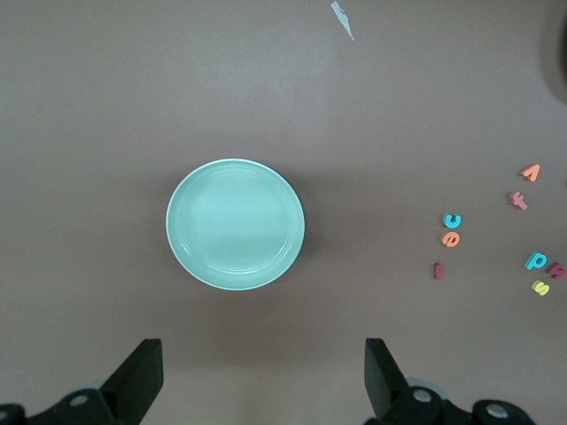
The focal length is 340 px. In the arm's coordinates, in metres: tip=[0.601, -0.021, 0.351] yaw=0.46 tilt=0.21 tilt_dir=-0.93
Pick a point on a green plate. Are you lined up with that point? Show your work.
Green plate: at (235, 221)
Where the gripper would land: (268, 189)
Error right in the image ≈ -0.052 m
Error up in the image ≈ -0.048 m
Image right, in the arm's axes = (cos(yaw), sin(yaw)) = (cos(0.46), sin(0.46)) = (0.896, 0.444)
Image up, in the arm's axes = (-sin(yaw), cos(yaw)) = (-0.444, 0.896)
Move = error right × image right + error up × image up = -0.052 × (0.896, 0.444) + (-0.048) × (-0.444, 0.896) = (-0.025, -0.066) m
Goal = tip + move = (0.601, -0.021) + (-0.025, -0.066) = (0.576, -0.087) m
Length of the move = √((-0.025)² + (-0.066)²) = 0.071 m
Lined up (within 0.02 m)? 0.071 ≥ 0.02, so no
